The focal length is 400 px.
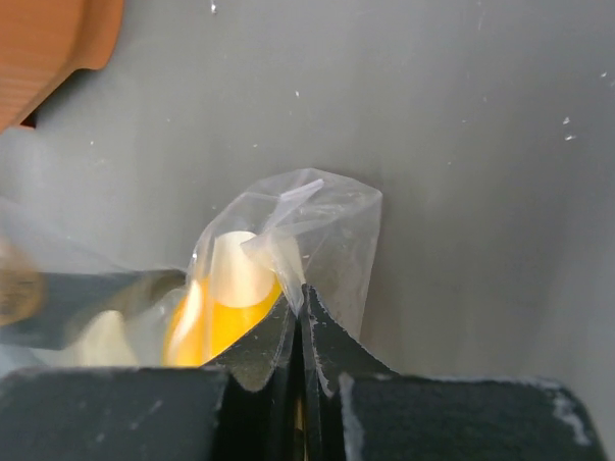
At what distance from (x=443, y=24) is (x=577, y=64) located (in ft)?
0.153

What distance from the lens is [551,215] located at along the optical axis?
0.127 m

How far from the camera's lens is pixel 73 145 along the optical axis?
325mm

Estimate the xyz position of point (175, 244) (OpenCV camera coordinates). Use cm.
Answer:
(-8.2, 0.9, 25.0)

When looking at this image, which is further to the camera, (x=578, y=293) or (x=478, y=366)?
(x=478, y=366)

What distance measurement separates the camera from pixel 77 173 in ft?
1.070

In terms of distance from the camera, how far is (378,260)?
6.52 inches

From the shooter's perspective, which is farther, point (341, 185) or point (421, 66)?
point (341, 185)

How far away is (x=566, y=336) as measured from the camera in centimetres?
12.7

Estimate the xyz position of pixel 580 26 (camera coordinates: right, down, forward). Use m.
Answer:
(0.082, -0.061, 0.119)

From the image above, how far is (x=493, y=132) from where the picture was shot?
136 millimetres

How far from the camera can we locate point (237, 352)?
8.5 centimetres

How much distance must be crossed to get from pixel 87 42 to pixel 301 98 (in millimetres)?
172

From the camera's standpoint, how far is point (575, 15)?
12.0cm

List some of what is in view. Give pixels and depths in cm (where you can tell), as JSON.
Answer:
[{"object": "yellow fruit", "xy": [213, 318]}, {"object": "bag", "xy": [329, 220], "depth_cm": 17.3}]

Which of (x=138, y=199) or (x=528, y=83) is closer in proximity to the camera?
(x=528, y=83)

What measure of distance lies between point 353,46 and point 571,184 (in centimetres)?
9.8

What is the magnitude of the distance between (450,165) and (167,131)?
6.91 inches
